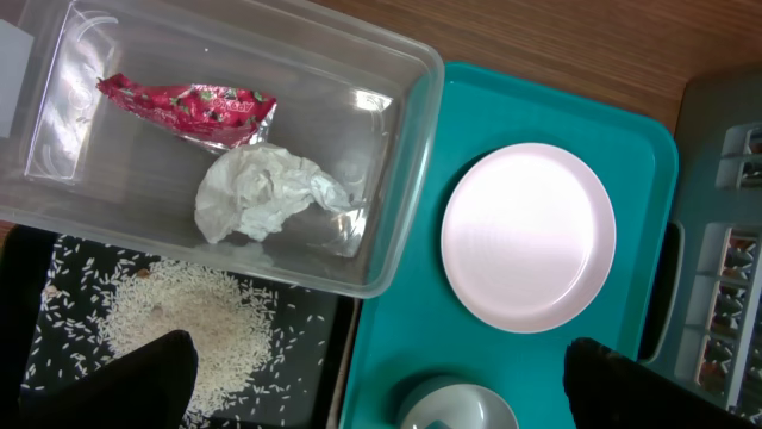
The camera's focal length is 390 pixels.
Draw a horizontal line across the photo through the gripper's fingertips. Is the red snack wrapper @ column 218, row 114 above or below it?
above
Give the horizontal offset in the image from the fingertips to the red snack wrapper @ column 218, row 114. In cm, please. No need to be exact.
14 cm to the left
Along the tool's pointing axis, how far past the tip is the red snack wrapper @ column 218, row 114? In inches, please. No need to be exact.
10 in
